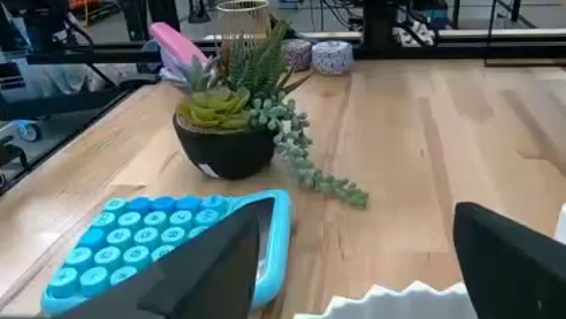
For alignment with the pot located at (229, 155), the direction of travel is left.
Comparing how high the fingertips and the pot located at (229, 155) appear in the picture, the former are lower.
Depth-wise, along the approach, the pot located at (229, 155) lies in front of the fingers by 26.9cm.
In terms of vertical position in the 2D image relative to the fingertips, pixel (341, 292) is further down.
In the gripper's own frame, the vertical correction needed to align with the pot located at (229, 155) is 8.1cm down.
